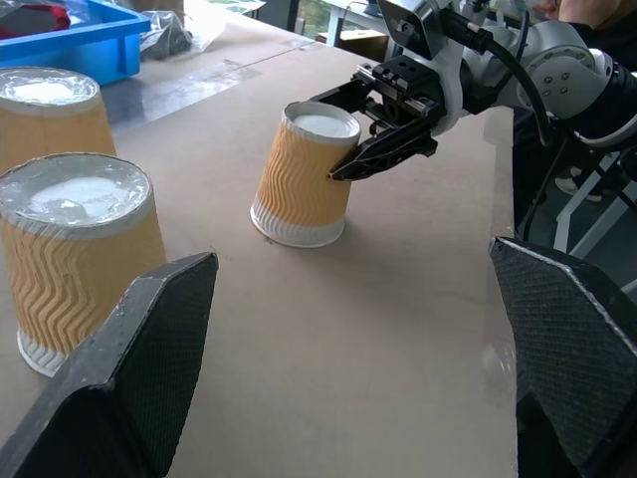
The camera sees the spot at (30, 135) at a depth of 20 centimetres.
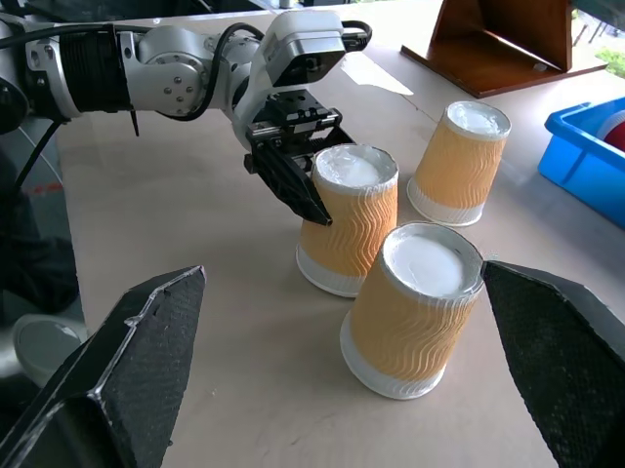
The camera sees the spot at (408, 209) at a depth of 34 centimetres.
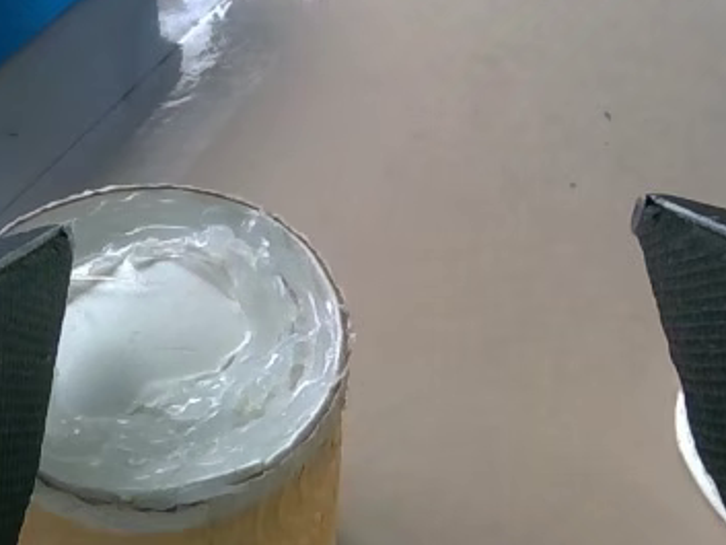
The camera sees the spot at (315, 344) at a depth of 11 centimetres.
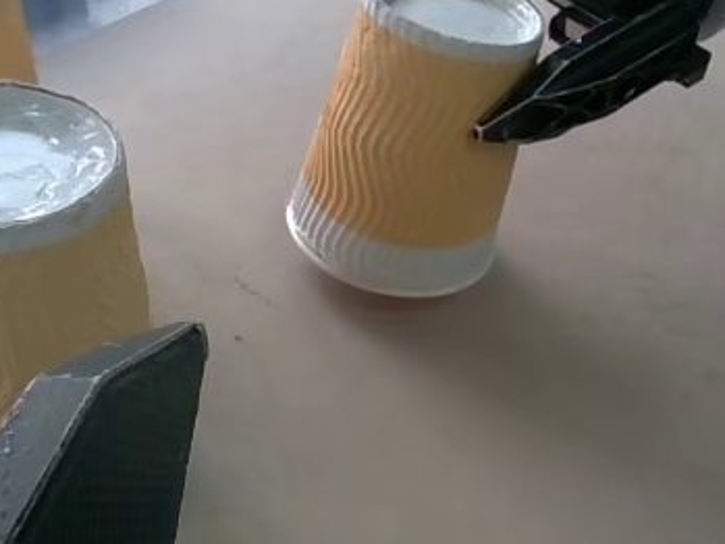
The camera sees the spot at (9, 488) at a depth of 6 centimetres.
